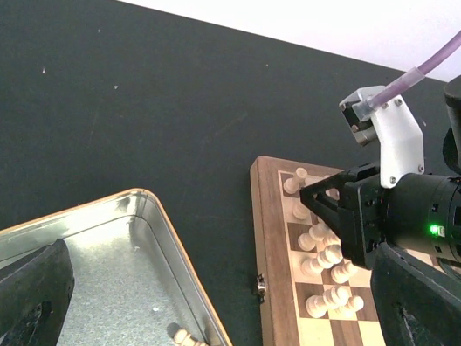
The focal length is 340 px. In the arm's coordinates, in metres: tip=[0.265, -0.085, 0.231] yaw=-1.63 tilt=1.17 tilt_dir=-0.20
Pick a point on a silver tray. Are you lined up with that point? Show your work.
Silver tray: at (139, 291)
Spot straight below the gripper: below the picture
Gap right in the picture ≈ -0.003 m
Gap up in the picture ≈ 0.058 m
Picture right, in the arm's axes = (cos(yaw), sin(yaw)) = (cos(-1.63), sin(-1.63)) = (-0.059, -0.998)
Picture up, in the arm's axes = (-sin(yaw), cos(yaw)) = (0.998, -0.059)
Move = gap right × picture right + gap up × picture up = -0.003 × (-0.059, -0.998) + 0.058 × (0.998, -0.059) = (0.058, 0.000) m
Goal = tip + move = (0.265, -0.085) + (0.058, 0.000) = (0.323, -0.085) m
Length of the move = √(0.058² + 0.000²) = 0.058 m
Lined up (within 0.02 m)? 0.058 ≥ 0.02, so no
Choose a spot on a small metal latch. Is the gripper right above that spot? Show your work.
Small metal latch: at (261, 284)
Spot straight below the gripper: below the picture
Gap right in the picture ≈ 0.104 m
Gap up in the picture ≈ 0.071 m
Picture right, in the arm's axes = (cos(yaw), sin(yaw)) = (cos(-1.63), sin(-1.63)) = (-0.059, -0.998)
Picture up, in the arm's axes = (-sin(yaw), cos(yaw)) = (0.998, -0.059)
Move = gap right × picture right + gap up × picture up = 0.104 × (-0.059, -0.998) + 0.071 × (0.998, -0.059) = (0.065, -0.108) m
Goal = tip + move = (0.265, -0.085) + (0.065, -0.108) = (0.330, -0.193) m
Length of the move = √(0.065² + (-0.108)²) = 0.126 m
Lined up (within 0.02 m)? 0.126 ≥ 0.02, so no
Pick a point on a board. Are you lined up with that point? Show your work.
Board: at (291, 332)
Spot straight below the gripper: below the picture
Gap right in the picture ≈ 0.126 m
Gap up in the picture ≈ 0.032 m
Picture right, in the arm's axes = (cos(yaw), sin(yaw)) = (cos(-1.63), sin(-1.63)) = (-0.059, -0.998)
Picture up, in the arm's axes = (-sin(yaw), cos(yaw)) = (0.998, -0.059)
Move = gap right × picture right + gap up × picture up = 0.126 × (-0.059, -0.998) + 0.032 × (0.998, -0.059) = (0.025, -0.128) m
Goal = tip + move = (0.265, -0.085) + (0.025, -0.128) = (0.290, -0.213) m
Length of the move = √(0.025² + (-0.128)²) = 0.130 m
Lined up (within 0.02 m)? 0.130 ≥ 0.02, so no
